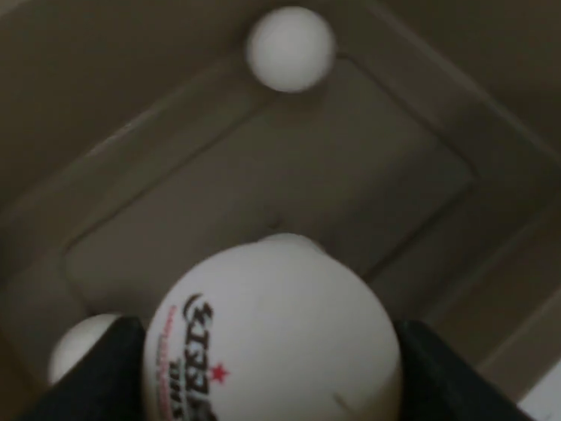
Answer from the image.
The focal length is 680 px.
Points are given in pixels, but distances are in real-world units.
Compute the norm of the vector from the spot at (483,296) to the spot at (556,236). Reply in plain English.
Straight line: 42 mm.
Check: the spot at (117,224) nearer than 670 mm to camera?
yes
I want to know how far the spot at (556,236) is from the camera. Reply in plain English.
300 mm from the camera.
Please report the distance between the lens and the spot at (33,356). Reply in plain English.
286 mm from the camera.
